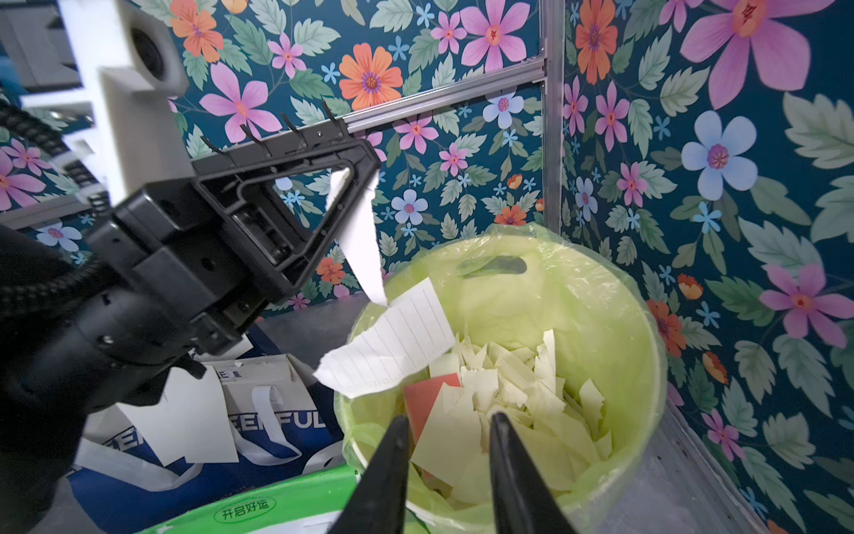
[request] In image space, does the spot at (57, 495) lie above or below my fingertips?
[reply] below
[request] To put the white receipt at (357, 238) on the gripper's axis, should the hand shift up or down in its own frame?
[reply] up
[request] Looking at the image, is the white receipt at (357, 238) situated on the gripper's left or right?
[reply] left
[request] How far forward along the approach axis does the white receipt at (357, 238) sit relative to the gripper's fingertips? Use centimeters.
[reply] 8.0
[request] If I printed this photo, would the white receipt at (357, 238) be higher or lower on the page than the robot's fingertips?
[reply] higher
